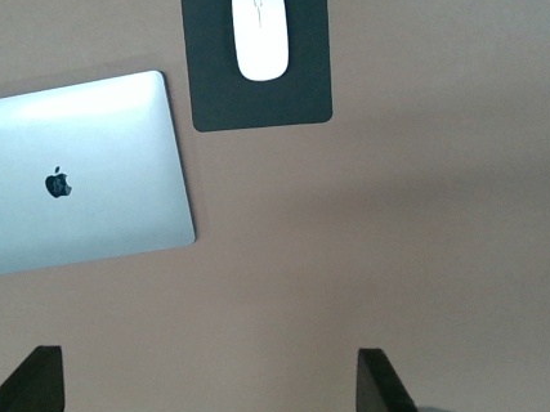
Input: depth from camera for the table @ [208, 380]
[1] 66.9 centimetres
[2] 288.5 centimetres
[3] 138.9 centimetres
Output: 1
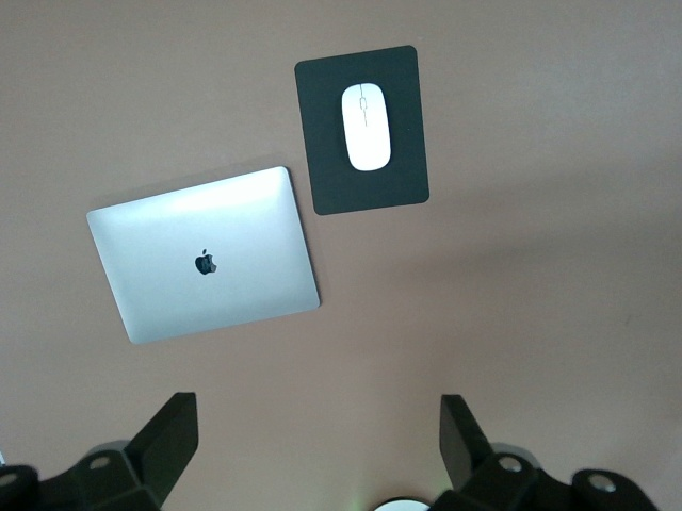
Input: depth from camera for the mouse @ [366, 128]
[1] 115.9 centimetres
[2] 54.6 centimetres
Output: 2
